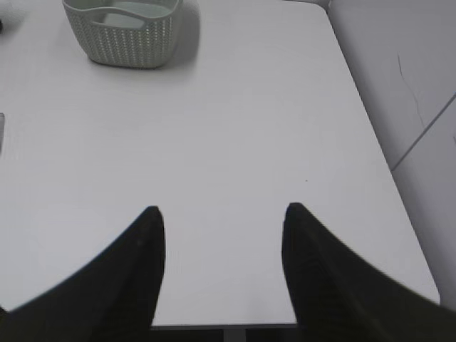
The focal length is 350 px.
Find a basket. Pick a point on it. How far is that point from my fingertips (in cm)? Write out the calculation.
Where the fingertips would meet: at (226, 231), depth ≈ 12.1 cm
Basket: at (130, 33), depth ≈ 45.3 cm
Ahead = object depth − fingertip depth = 45.3 − 12.1 = 33.2 cm
Right of the fingertips ≈ -12.6 cm
Down from the fingertips ≈ -18.5 cm
Total distance = √(ahead² + right² + down²) = √(33.2² + (-12.6)² + (-18.5)²) = 40.0 cm
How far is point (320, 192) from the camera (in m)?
0.409
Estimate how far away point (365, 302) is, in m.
0.066
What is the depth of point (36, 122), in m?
0.426
